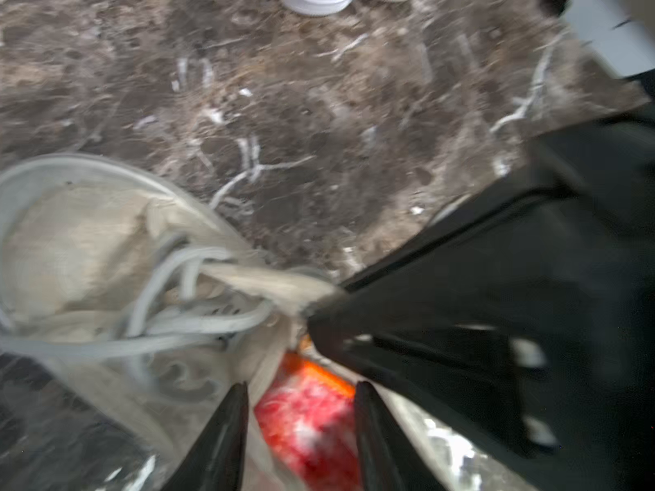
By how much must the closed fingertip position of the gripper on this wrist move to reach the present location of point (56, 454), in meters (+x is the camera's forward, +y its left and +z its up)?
(0.030, 0.125, -0.051)

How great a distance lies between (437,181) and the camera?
0.781 ft

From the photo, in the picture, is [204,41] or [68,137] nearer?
[68,137]

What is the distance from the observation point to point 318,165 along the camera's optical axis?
208mm

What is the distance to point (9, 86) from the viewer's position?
152 millimetres

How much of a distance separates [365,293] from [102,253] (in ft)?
0.41

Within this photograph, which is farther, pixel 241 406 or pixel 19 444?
pixel 19 444

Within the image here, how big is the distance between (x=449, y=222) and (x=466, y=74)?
268 mm

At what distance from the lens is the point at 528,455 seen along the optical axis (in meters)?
0.07

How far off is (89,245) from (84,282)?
0.64 inches

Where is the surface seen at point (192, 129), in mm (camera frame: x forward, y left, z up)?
(183, 96, 77)

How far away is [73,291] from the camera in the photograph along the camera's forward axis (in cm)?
11.5

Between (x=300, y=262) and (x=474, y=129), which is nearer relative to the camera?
(x=300, y=262)

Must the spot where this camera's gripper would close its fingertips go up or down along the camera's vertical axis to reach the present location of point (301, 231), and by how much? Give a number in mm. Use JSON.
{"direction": "up", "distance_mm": 57}

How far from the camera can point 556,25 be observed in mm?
340

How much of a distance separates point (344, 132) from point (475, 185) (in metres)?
0.12

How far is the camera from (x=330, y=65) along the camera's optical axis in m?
0.23

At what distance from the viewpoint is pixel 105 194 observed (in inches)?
4.60

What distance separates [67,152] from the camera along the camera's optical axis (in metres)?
0.15

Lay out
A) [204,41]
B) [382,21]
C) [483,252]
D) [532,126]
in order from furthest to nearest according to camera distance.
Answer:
[532,126], [382,21], [204,41], [483,252]

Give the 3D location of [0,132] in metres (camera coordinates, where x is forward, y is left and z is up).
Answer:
(0.145, 0.201, 0.065)

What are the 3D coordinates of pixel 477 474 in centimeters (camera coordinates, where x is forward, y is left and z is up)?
(18.8, -9.2, -13.3)

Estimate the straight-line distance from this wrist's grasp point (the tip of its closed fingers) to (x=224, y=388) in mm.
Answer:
35

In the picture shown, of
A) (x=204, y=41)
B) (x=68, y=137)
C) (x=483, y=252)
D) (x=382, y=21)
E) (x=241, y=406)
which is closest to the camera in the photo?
(x=483, y=252)

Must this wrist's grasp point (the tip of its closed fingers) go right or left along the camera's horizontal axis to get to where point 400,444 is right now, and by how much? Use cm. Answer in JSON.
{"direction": "right", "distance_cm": 2.8}

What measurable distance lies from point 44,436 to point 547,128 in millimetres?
439

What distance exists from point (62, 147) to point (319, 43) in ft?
0.68
